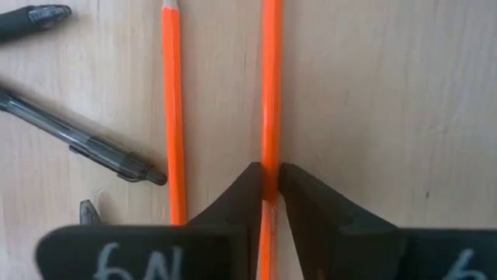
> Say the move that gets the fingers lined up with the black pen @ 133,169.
The move is 0.050 metres left and 0.015 metres up.
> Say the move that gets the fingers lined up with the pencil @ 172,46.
The move is 0.034 metres left and 0.055 metres up.
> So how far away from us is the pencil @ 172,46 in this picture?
Roughly 0.079 metres.
